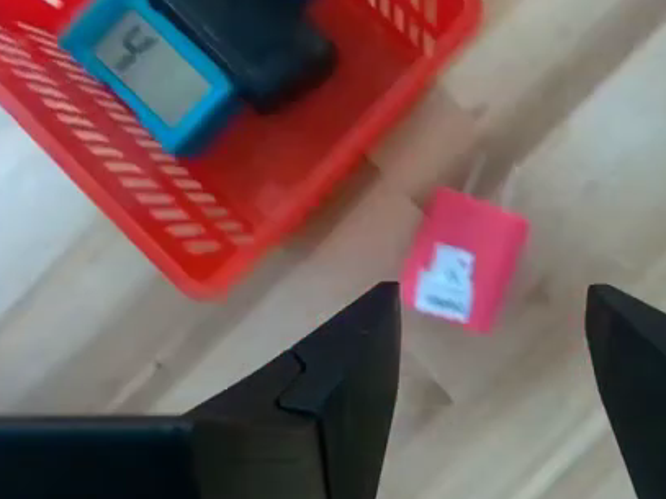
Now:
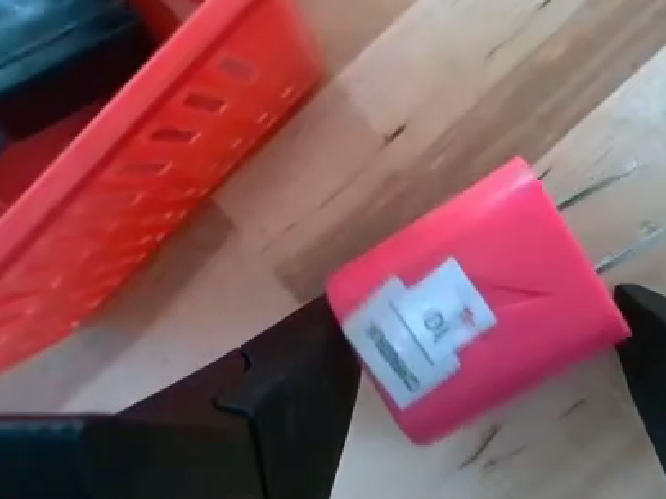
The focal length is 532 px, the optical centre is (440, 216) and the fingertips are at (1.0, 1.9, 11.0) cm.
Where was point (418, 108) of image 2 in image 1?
[490, 97]
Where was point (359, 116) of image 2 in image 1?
[453, 103]
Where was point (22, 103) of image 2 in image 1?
[274, 98]
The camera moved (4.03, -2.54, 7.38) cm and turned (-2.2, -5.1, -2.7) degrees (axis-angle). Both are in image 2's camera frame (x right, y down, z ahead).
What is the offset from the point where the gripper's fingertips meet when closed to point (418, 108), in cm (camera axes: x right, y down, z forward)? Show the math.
In image 1: (490, 97)
Lens distortion: small
Without the rotation = (490, 97) rotated by (2.2, 5.1, 2.7) degrees = (545, 77)
Disparity in x = 545 - 418 = 127 px
Pixels from centre = 545 - 440 = 105 px
Depth = (focal length * move right - pixels from centre * move ahead) / disparity = (532 * 4.03 - 105 * 7.38) / 127 = (2143.96 - 774.9) / 127 = 1369.06 / 127 = 10.8 cm
Right of the camera = (x - centre x) * depth / focal length = (418 - 440) * 10.8 / 532 = -0.4 cm
Down from the camera = (y - centre y) * depth / focal length = (108 - 216) * 10.8 / 532 = -2.2 cm
Offset = (right, down, depth) - fingertips = (-0.4, -2.2, 10.8) - (1.0, 1.9, 11.0) = (-1.4, -4.1, -0.2) cm
Would the fingertips close on that exact spot? no
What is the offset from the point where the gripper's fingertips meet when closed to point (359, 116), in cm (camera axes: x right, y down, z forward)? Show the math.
In image 1: (453, 103)
Lens distortion: small
Without the rotation = (453, 103) rotated by (2.2, 5.1, 2.7) degrees = (507, 83)
Disparity in x = 507 - 359 = 148 px
Pixels from centre = 507 - 440 = 67 px
Depth = (focal length * move right - pixels from centre * move ahead) / disparity = (532 * 4.03 - 67 * 7.38) / 148 = (2143.96 - 494.46) / 148 = 1649.5 / 148 = 11.1 cm
Right of the camera = (x - centre x) * depth / focal length = (359 - 440) * 11.1 / 532 = -1.7 cm
Down from the camera = (y - centre y) * depth / focal length = (116 - 216) * 11.1 / 532 = -2.1 cm
Offset = (right, down, depth) - fingertips = (-1.7, -2.1, 11.1) - (1.0, 1.9, 11.0) = (-2.7, -4.0, 0.1) cm
Would the fingertips close on that exact spot? no
